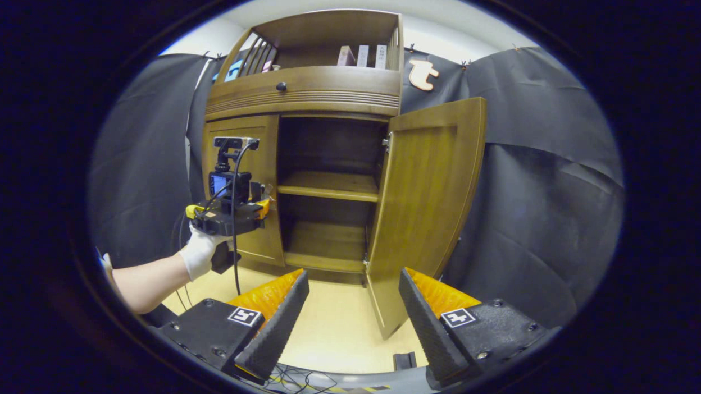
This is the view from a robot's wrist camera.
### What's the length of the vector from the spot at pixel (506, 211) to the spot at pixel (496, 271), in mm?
304 mm

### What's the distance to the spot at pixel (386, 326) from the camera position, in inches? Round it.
11 in

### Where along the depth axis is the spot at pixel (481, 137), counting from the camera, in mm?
128 mm

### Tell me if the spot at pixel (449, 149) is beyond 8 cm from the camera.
Yes

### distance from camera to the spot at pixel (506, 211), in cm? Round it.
54 cm

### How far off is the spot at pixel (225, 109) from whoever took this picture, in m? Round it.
0.35 m

